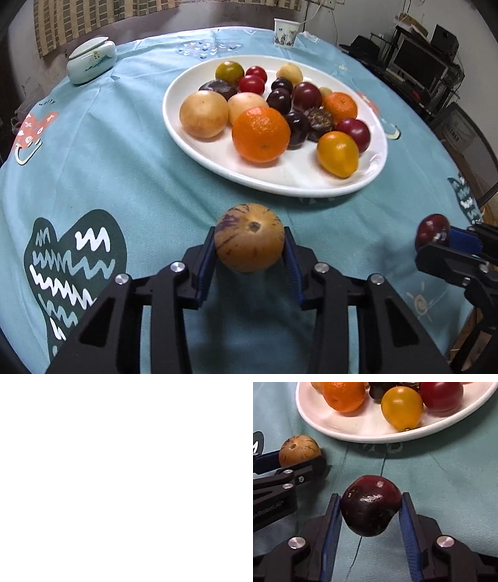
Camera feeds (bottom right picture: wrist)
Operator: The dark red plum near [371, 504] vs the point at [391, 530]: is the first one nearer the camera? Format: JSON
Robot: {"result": true}
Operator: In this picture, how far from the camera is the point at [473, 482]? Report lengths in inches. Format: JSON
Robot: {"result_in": 6.7}
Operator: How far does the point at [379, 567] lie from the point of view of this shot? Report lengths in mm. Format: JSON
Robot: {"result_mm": 165}
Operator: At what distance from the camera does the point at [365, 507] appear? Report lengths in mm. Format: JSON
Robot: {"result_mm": 111}
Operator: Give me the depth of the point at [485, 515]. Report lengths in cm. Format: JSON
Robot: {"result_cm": 15.6}
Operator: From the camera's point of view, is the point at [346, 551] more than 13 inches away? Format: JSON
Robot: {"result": false}
